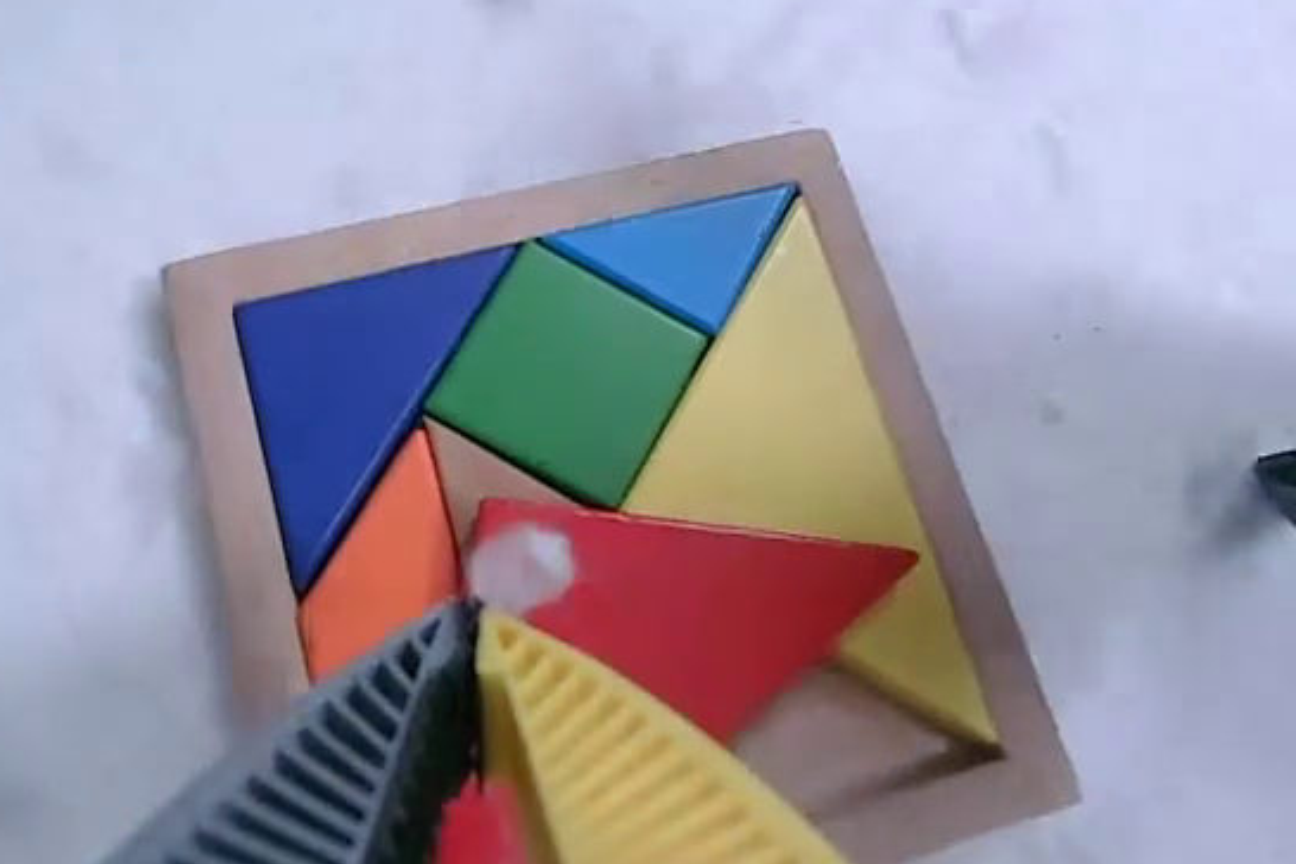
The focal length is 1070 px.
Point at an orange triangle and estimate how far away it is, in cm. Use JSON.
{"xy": [383, 573], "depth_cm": 16.9}
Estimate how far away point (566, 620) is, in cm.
16.2
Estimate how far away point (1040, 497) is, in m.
0.193
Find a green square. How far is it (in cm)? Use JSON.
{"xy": [566, 366], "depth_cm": 18.0}
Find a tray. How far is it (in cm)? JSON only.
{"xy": [248, 480], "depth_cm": 17.3}
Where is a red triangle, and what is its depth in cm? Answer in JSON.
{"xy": [703, 606], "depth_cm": 16.9}
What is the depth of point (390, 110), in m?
0.203
